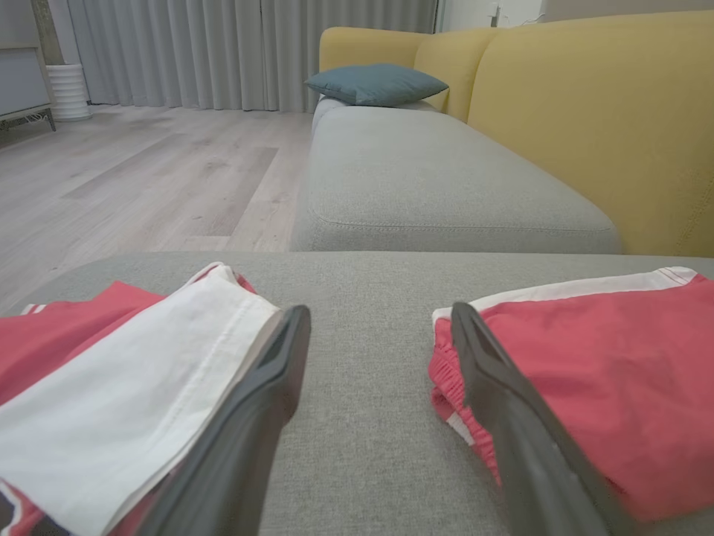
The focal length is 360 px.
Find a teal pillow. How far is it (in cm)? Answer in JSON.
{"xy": [383, 84], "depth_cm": 149.3}
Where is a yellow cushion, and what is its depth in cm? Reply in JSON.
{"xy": [680, 110], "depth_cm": 55.2}
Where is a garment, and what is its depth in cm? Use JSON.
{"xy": [56, 391], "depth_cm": 15.9}
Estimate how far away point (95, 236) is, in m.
1.132
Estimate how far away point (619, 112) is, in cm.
67.5
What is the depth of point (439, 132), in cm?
105.3
